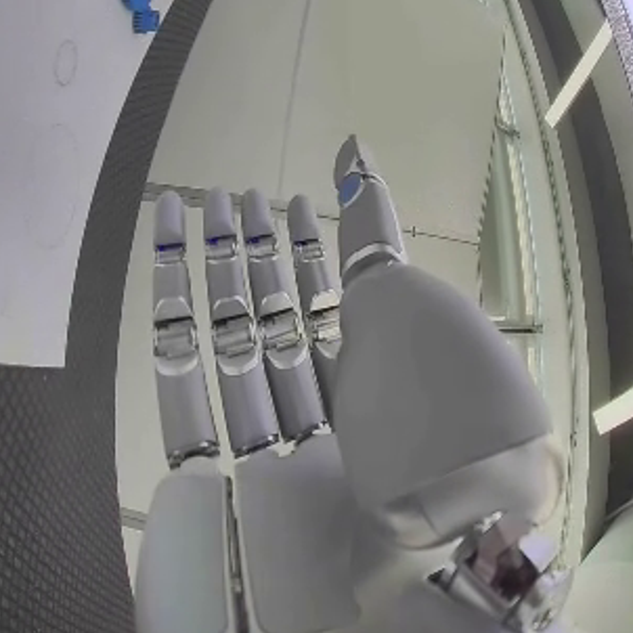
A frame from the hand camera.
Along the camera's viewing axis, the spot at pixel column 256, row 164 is 0.960 m out.
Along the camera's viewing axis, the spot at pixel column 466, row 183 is 1.065 m out.
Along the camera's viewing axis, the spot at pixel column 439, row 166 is 1.032 m out.
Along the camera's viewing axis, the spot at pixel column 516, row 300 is 1.662 m out.
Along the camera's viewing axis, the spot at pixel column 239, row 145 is 0.933 m out.
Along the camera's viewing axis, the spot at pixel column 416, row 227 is 1.084 m out.
